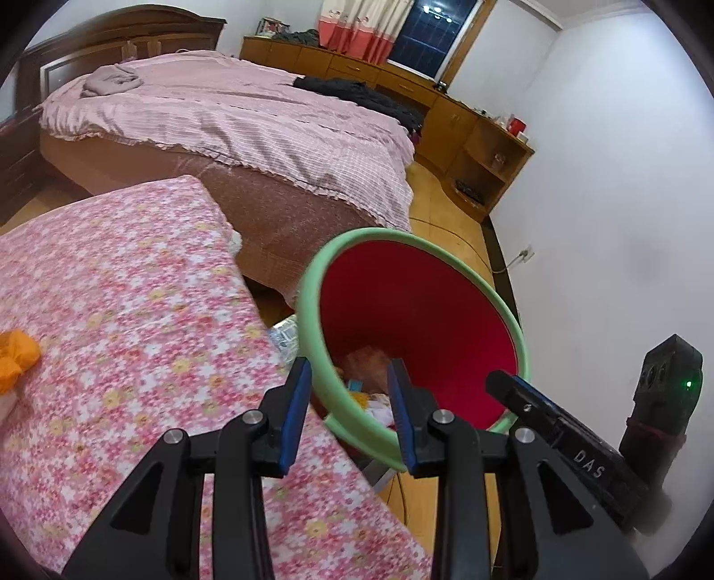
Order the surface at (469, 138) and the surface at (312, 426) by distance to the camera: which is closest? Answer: Of the two, the surface at (469, 138) and the surface at (312, 426), the one nearest the camera is the surface at (312, 426).
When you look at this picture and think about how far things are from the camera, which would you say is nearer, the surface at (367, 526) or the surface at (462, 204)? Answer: Between the surface at (367, 526) and the surface at (462, 204), the lens is nearest to the surface at (367, 526).
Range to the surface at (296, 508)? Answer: The distance from the camera to the surface at (296, 508) is 12.9 centimeters.
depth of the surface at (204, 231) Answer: The surface at (204, 231) has a depth from the camera of 24.2 centimeters.
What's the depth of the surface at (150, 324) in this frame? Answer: From the viewpoint of this photo, the surface at (150, 324) is 16.5 centimeters away.
